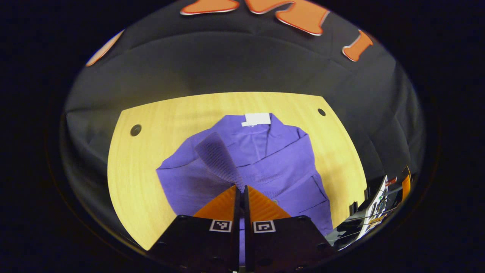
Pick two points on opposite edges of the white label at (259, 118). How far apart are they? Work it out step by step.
Real span ≈ 9.1 cm
Opposite edges: (245, 120), (270, 118)
Span in the image = √((270 − 245)² + (120 − 118)²) = 25 px
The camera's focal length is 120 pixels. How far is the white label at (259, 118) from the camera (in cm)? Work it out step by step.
Distance from the camera = focal length × real span ÷ span in the image = 120 × 9.1 ÷ 25 = 43.7 cm
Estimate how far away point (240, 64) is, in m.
0.321
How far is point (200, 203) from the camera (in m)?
0.245
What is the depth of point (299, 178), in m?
0.322
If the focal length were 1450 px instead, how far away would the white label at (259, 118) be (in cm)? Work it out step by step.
Distance from the camera = focal length × real span ÷ span in the image = 1450 × 9.1 ÷ 25 = 527.8 cm
